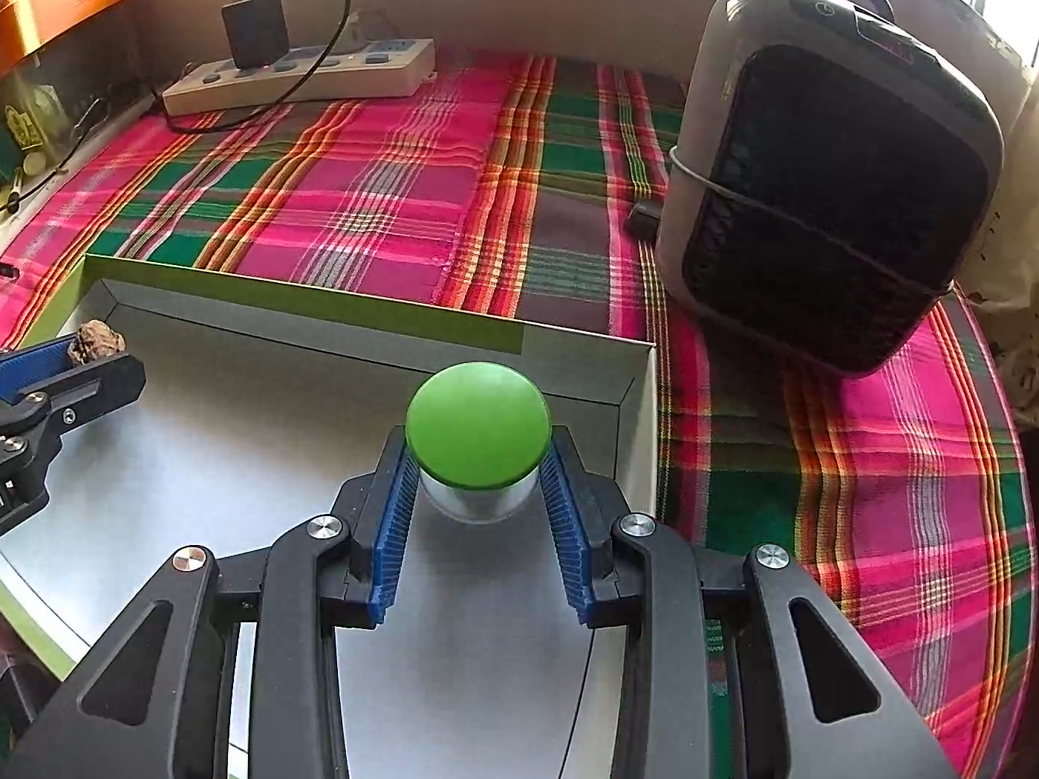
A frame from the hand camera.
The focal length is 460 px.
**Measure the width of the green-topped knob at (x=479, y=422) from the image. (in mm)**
approx. 34 millimeters

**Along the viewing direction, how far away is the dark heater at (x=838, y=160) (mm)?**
approx. 94 millimeters

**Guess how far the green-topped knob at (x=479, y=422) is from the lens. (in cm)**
approx. 10.5 centimeters

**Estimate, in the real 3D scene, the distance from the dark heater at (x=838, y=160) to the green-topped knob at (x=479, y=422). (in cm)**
approx. 12.6 centimeters

